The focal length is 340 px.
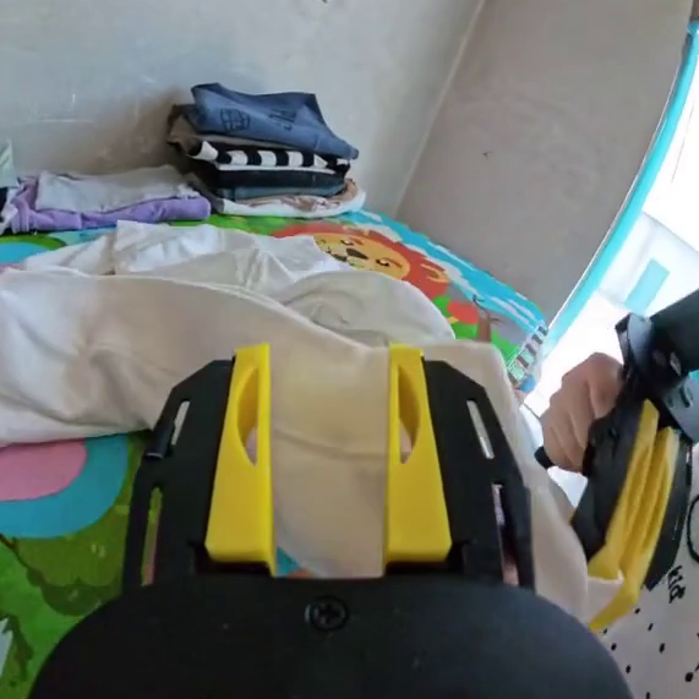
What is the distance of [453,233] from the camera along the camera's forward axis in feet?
6.690

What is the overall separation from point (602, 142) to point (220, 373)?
2225mm

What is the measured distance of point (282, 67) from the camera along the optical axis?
3.403 feet

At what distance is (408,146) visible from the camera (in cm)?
191.1

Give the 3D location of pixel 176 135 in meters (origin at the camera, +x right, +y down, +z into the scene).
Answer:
(-0.454, -0.566, 0.737)

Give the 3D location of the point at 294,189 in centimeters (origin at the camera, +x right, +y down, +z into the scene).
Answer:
(-15.9, -46.9, 93.6)

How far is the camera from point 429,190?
80.57 inches

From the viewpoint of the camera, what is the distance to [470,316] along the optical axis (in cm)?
75.6

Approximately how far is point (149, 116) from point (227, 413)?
1215mm

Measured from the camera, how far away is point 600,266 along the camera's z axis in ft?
5.336

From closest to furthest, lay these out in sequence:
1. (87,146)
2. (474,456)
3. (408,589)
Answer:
1. (408,589)
2. (474,456)
3. (87,146)

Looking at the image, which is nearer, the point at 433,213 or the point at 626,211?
the point at 626,211

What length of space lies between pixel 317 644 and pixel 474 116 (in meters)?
2.361

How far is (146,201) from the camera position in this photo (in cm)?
64.9

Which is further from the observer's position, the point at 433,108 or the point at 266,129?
the point at 433,108

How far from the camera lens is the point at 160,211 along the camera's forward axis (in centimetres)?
66.5

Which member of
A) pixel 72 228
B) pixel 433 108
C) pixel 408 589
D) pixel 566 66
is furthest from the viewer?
pixel 433 108

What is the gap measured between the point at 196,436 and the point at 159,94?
1.228 meters

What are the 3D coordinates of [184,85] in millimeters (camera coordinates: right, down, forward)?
(-532, -857, 841)

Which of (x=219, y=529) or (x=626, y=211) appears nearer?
(x=219, y=529)

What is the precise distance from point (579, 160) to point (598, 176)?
13.4 cm

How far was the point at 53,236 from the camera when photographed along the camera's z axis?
50.3cm
